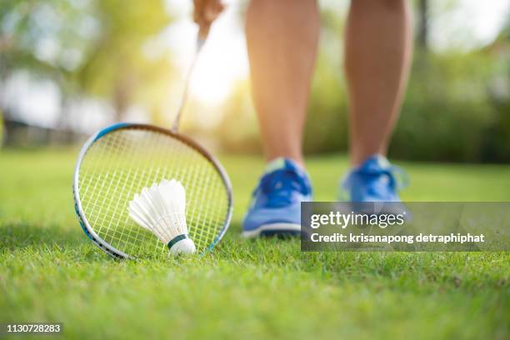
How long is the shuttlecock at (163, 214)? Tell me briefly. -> It's about 9.5 cm long.
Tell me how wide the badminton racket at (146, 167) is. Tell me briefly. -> 20.3 cm, roughly.
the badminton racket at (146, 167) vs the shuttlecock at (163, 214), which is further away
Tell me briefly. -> I think the badminton racket.
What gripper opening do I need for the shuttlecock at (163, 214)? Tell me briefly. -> Around 6.1 cm, I'd say.
